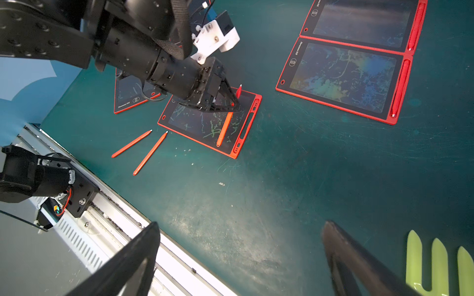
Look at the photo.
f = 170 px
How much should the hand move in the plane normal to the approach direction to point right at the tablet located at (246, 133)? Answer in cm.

Shift 1.2cm right and 5.7cm down.

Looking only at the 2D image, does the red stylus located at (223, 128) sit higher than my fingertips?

Yes.

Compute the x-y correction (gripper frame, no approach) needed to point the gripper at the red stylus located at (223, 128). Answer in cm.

Shift 3.6cm left and 5.6cm down.

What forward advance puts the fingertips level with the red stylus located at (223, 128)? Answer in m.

0.277m.

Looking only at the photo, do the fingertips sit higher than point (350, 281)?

Yes.

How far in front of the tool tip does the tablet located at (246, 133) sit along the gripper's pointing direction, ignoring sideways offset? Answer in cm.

About 25.9cm along the axis.

